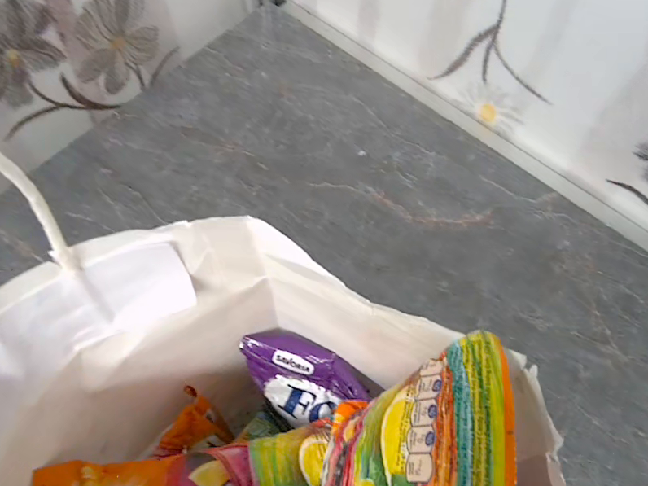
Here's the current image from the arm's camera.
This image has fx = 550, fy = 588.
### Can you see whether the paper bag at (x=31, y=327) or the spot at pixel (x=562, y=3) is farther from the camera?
The spot at pixel (x=562, y=3)

